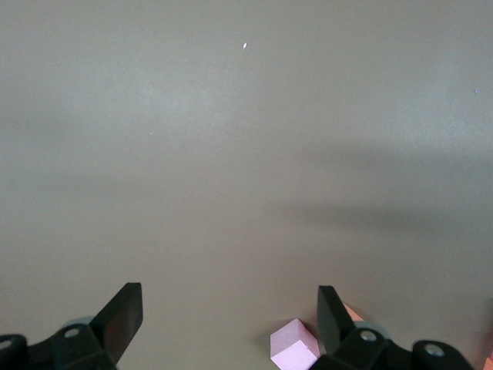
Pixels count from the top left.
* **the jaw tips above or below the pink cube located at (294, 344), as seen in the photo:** Above
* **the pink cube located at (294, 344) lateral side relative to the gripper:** Right
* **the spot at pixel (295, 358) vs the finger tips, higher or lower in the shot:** Lower
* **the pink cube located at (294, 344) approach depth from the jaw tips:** 0.310 meters
